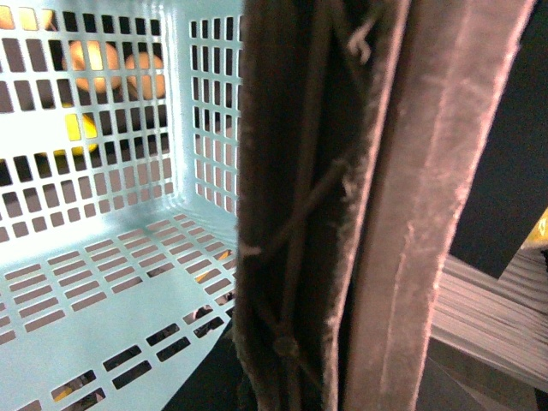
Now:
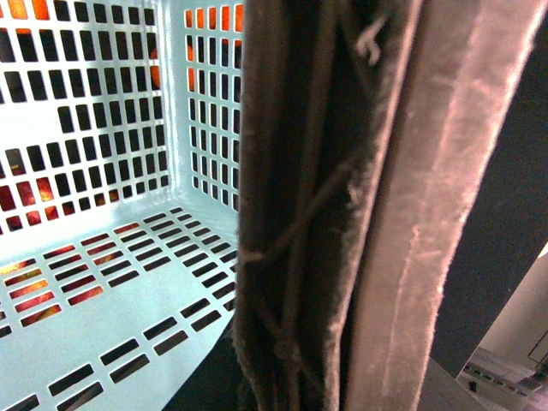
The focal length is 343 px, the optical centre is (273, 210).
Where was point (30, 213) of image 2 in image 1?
[24, 190]
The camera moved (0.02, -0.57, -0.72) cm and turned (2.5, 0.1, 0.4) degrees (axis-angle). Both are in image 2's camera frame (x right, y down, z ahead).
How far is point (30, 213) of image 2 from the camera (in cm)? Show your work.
In image 1: (24, 190)
Lens distortion: small
With the camera's turn undone = (24, 190) rotated by (-2.5, -0.1, -0.4) degrees = (23, 207)
Disparity in x = 23 − 30 = -7 px, too small to triangulate
Estimated depth ≈ 28.2 cm
